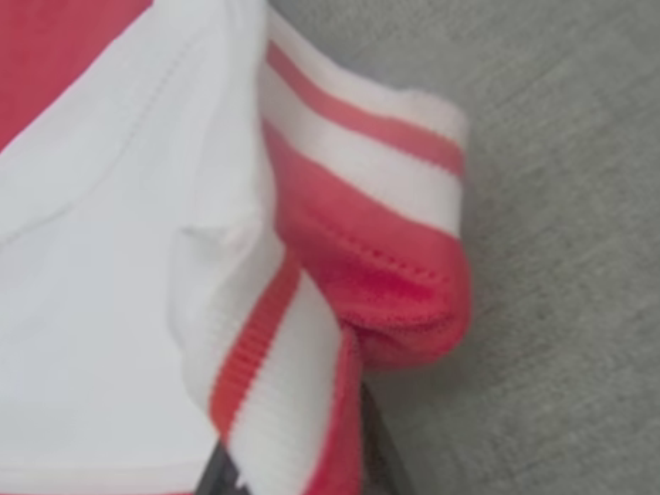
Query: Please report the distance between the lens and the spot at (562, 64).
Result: 11 cm.
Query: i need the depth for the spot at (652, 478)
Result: 8 cm.
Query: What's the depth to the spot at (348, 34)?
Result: 14 cm.
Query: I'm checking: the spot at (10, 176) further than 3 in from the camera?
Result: Yes.
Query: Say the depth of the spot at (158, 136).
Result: 14 cm.
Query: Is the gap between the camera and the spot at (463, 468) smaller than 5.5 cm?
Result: No.
